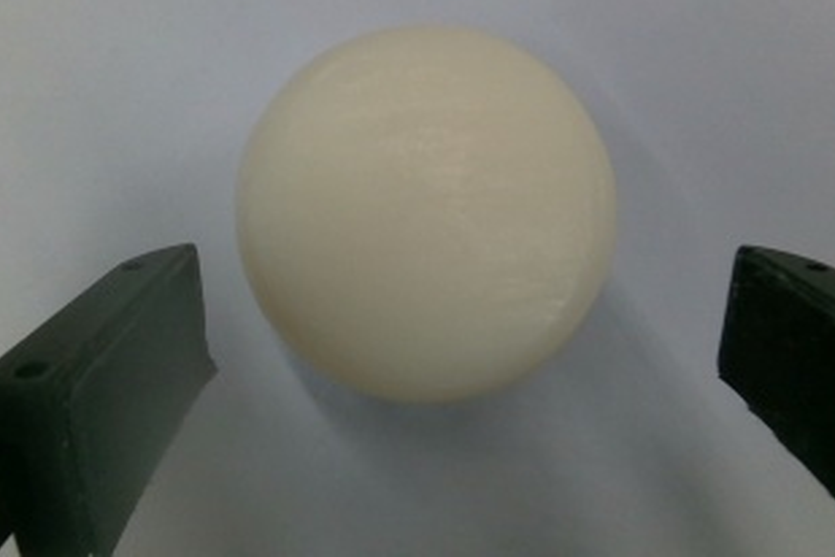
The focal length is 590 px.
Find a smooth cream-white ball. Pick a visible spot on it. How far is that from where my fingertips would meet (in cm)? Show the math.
Where the fingertips would meet: at (456, 266), depth ≈ 11.2 cm
Smooth cream-white ball: at (425, 212), depth ≈ 9.4 cm
Ahead = object depth − fingertip depth = 9.4 − 11.2 = -1.8 cm
Right of the fingertips ≈ -0.6 cm
Down from the fingertips ≈ -1.0 cm
Straight-line distance = √(ahead² + right² + down²) = √((-1.8)² + (-0.6)² + (-1.0)²) = 2.1 cm
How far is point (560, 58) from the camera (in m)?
0.137
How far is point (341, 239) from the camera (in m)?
0.094
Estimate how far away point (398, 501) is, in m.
0.125
